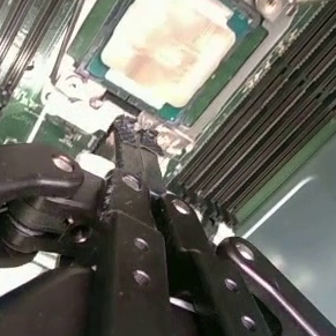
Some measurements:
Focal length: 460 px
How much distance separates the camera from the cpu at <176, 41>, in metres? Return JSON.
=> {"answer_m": 0.184}
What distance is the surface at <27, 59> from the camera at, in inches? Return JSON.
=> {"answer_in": 7.4}
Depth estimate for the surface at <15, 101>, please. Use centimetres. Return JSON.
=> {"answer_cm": 19.9}
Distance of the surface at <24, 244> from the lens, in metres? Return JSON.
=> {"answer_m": 0.104}
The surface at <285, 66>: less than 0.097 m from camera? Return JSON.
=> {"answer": false}
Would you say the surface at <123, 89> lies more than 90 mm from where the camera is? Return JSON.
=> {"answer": true}
